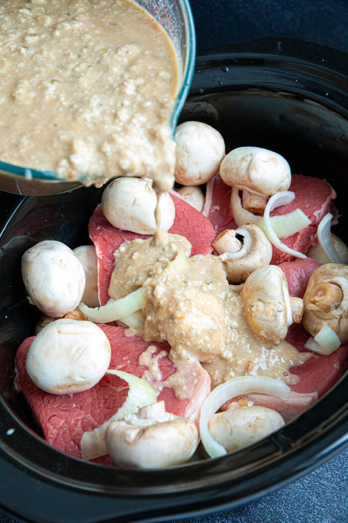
Where along the depth axis is the raw red meat piece located at <103, 394>, counting from the camera? Tell me briefly. -> It's 41.9 centimeters away.
Give me the range from the camera to the white button mushroom located at <151, 439>. Tell me briefly. -> Estimated at 35.6 centimeters.
what is distance between the raw red meat piece located at <103, 394> and the surface at <90, 38>
Tell me briefly. -> About 20.1 centimeters apart.
what is distance of the surface at <60, 272> to the camera
Tell me briefly. -> Estimated at 44.3 centimeters.
i need the depth for the onion slice located at <230, 394>
Tell me briefly. -> Roughly 41.8 centimeters from the viewpoint.
The onion slice located at <230, 394> from the white button mushroom located at <151, 439>, distance? Tell me briefly. -> Roughly 7.6 centimeters.
